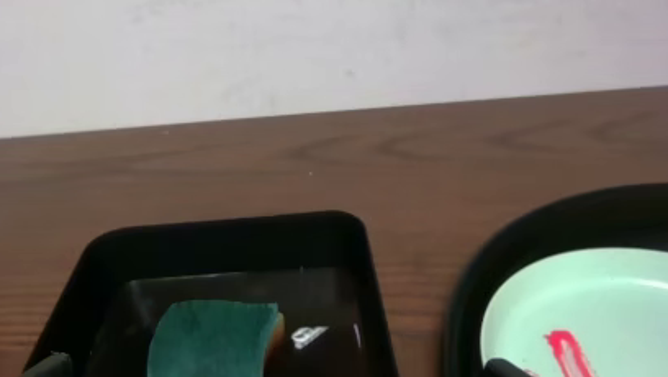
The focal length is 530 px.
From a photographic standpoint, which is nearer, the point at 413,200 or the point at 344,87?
the point at 413,200

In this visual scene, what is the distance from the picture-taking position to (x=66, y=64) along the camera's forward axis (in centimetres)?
56.5

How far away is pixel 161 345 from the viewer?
0.923 ft

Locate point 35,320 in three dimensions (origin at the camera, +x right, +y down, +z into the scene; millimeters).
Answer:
(-204, 90, 341)

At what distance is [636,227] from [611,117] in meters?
0.205

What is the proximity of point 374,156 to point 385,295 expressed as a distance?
0.629 ft

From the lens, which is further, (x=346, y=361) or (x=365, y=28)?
(x=365, y=28)

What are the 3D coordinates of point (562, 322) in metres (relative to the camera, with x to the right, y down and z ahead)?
(0.128, 0.076, 0.315)

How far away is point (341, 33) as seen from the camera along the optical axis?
0.560 metres

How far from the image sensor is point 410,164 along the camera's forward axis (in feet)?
1.631

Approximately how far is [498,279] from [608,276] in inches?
2.44

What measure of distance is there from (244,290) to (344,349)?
0.279 feet

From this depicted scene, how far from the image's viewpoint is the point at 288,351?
311 millimetres

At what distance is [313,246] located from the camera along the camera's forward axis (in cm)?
36.9

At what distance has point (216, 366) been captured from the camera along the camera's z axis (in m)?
0.264

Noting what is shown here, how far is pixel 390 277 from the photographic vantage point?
14.36 inches

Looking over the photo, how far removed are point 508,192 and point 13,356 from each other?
0.381 m

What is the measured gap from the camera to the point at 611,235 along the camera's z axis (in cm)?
37.9

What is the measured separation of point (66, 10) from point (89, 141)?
14.4 centimetres

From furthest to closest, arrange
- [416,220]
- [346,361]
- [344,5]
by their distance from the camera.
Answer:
[344,5] > [416,220] > [346,361]

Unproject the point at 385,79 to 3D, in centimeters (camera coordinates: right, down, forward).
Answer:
(5.4, -11.8, 59.0)

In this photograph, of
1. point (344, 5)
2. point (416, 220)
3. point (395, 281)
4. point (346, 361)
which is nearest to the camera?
point (346, 361)

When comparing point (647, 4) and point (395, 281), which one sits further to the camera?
point (647, 4)
